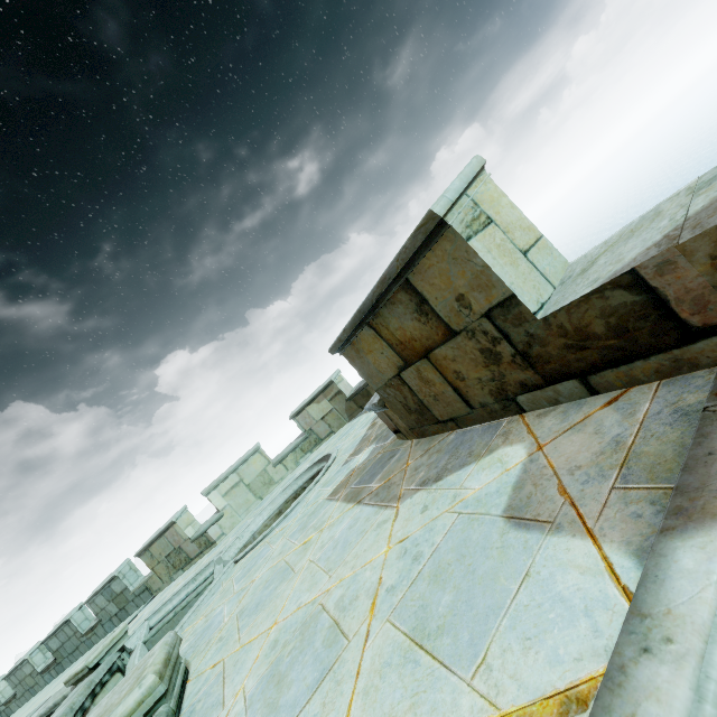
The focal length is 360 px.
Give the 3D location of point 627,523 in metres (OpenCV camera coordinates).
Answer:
(0.96, 0.59, 1.28)

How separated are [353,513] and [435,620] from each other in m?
2.14

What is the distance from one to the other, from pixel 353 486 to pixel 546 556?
3.31 m

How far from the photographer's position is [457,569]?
1755 mm

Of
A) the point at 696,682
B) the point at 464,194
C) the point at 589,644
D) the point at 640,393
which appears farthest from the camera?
the point at 464,194

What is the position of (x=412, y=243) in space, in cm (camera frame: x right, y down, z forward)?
(35, -73, 229)

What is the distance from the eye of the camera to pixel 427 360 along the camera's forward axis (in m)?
3.06

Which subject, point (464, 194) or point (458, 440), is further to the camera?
point (458, 440)

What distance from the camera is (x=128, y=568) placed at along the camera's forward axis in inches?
487

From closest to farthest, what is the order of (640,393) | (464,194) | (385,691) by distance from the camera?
(385,691), (640,393), (464,194)

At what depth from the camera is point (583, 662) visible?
3.36 ft

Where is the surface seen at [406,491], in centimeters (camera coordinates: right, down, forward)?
(41, 114, 309)

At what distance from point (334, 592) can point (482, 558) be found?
4.38 ft

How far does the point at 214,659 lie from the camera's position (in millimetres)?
3184

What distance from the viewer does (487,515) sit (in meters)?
1.93

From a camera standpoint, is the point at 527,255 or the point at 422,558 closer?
the point at 422,558

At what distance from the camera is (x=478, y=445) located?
2760mm

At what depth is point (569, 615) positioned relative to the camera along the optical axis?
1162 millimetres

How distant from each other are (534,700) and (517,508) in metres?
0.86

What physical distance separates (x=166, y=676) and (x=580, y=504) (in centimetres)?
337

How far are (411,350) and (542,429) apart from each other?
1.23m

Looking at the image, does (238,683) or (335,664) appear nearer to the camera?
(335,664)

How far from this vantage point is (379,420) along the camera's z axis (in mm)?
7344
